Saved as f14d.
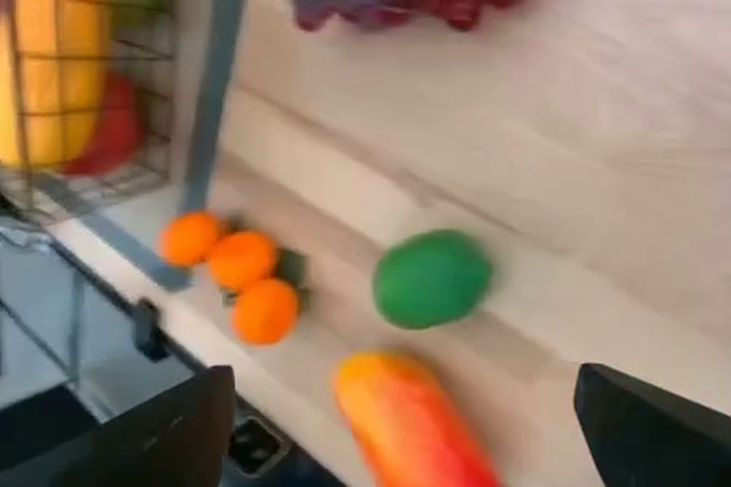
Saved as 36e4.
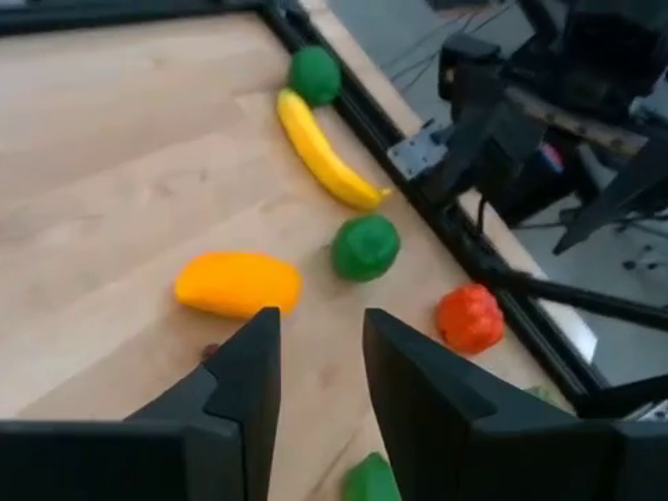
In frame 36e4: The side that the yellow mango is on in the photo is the left.
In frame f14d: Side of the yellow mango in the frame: left.
